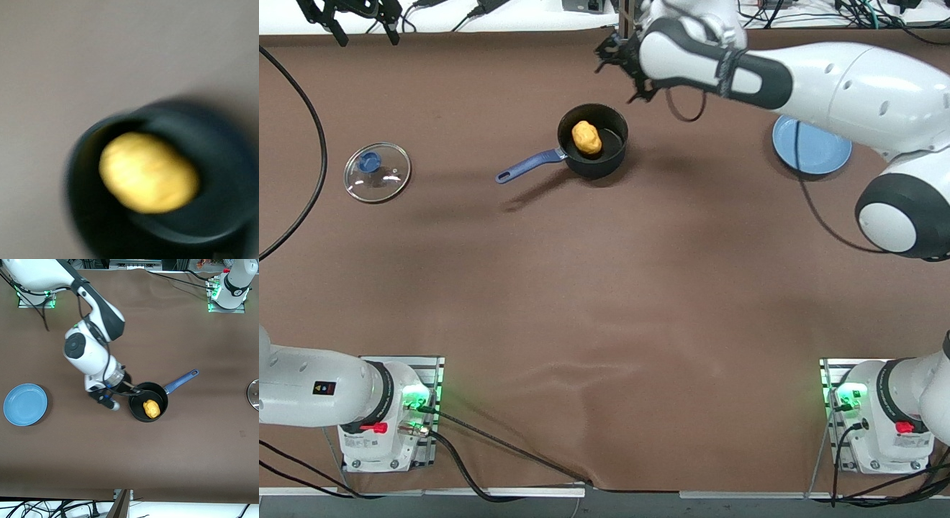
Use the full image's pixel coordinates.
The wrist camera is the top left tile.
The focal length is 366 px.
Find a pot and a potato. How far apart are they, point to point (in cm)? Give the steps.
Pot: at (112, 250), depth ≈ 36.3 cm
Potato: at (150, 173), depth ≈ 32.9 cm
Difference in the image plane ≈ 8.8 cm
Depth difference = 36.3 − 32.9 = 3.4 cm
Total distance = √(difference in the image plane² + depth difference²) = √(8.8² + 3.4²) = 9.4 cm
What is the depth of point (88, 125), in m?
0.42
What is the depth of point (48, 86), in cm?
42.7
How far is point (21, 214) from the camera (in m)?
0.50
